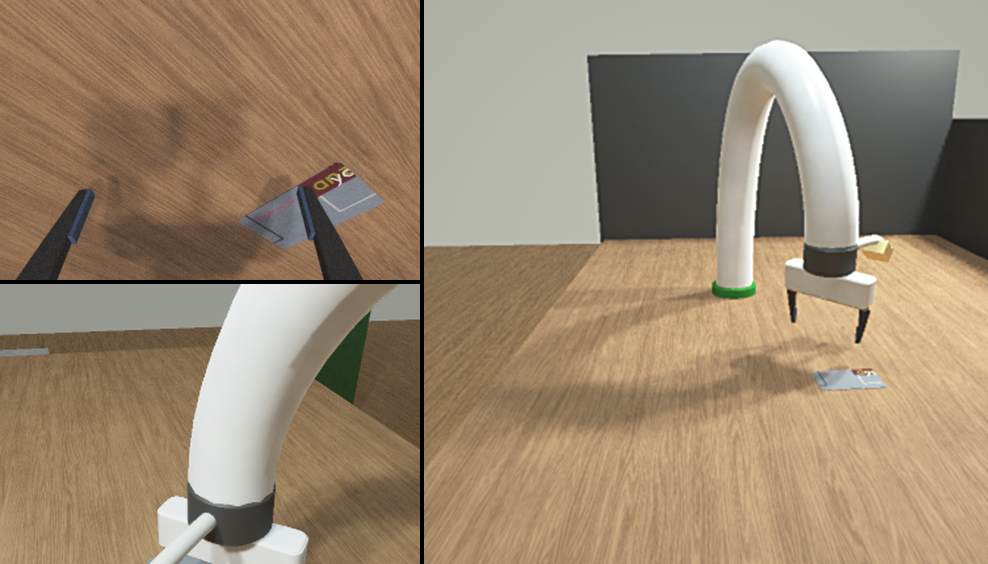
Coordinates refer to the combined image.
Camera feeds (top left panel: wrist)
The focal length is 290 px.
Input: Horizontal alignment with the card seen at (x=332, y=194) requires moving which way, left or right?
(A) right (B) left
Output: (A) right
